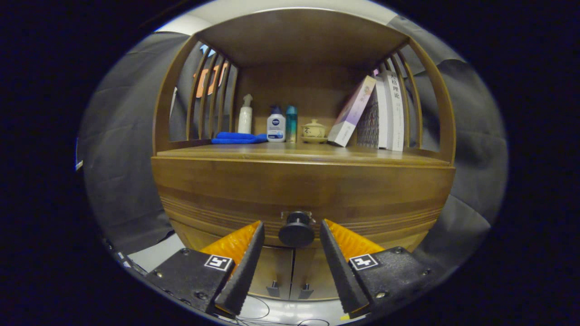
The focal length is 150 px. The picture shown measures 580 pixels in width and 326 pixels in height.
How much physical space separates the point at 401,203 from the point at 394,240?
8.7cm

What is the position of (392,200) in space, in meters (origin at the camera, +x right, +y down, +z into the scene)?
(0.131, 0.054, 0.156)

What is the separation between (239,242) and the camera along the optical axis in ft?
0.316

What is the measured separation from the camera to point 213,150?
0.210 metres

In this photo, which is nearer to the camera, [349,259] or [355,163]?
[349,259]

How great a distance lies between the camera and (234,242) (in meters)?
0.095

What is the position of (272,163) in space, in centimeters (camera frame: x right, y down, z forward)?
(-2.3, -0.2, 15.7)

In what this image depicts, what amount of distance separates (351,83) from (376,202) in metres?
0.512

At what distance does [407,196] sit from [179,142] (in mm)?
434

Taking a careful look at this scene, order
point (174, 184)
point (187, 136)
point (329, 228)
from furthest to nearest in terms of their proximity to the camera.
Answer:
point (187, 136), point (174, 184), point (329, 228)

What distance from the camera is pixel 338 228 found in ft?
0.400

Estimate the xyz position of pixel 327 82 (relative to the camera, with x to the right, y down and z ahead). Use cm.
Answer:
(12.7, -35.4, 45.0)

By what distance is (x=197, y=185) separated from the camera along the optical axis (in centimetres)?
17.1

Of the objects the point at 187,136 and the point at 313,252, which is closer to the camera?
the point at 313,252

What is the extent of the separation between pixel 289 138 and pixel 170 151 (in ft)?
1.196

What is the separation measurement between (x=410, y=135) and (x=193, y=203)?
0.491 metres

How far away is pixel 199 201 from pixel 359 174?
0.724 ft

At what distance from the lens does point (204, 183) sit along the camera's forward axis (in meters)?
0.169

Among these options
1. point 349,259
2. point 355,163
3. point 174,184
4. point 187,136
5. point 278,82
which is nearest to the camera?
point 349,259

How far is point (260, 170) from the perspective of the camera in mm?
160

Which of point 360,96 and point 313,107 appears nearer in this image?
point 360,96

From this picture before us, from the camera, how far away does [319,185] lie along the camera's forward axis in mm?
157

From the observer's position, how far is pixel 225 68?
0.357m
